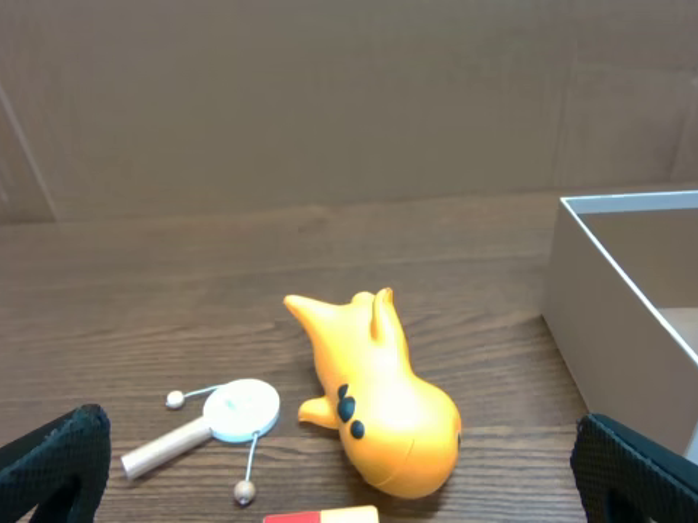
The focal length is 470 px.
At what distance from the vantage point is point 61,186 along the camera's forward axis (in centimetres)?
60.8

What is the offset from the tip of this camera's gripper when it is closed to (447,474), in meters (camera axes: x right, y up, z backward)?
(0.051, -0.073, -0.141)

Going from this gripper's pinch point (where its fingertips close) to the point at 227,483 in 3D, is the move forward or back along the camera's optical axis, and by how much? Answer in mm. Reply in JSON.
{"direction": "forward", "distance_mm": 180}

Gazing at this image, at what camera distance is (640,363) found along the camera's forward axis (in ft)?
0.76

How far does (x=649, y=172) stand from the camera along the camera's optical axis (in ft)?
1.93

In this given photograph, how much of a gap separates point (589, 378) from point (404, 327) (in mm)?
141

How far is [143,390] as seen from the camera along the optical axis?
1.138 ft

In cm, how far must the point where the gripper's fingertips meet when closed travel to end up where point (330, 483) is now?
19.9

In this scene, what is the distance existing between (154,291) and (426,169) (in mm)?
345

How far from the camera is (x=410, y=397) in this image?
9.60 inches

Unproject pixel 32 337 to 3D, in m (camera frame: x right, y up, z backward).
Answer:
(-0.280, -0.068, -0.414)

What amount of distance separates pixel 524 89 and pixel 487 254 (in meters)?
0.21

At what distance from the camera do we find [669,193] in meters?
0.33

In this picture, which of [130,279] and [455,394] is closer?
[455,394]

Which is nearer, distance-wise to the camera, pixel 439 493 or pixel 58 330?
pixel 439 493

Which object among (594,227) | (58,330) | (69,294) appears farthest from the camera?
(69,294)

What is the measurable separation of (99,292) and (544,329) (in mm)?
417

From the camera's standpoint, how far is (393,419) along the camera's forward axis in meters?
0.23

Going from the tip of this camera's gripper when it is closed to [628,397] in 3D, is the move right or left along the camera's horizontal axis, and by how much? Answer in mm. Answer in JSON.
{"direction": "right", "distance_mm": 148}

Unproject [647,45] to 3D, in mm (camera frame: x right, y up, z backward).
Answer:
(327, 236, -513)

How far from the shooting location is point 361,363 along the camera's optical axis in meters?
0.27

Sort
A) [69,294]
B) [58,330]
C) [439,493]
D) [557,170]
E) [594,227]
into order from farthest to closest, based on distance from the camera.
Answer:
[557,170], [69,294], [58,330], [594,227], [439,493]

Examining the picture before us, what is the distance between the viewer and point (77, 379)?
0.36 metres

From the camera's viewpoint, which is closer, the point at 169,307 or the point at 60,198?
the point at 169,307

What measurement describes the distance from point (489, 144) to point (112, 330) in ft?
1.50

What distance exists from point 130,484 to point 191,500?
1.66 inches

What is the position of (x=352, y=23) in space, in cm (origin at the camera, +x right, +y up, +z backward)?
(0.4, 25.5, -50.5)
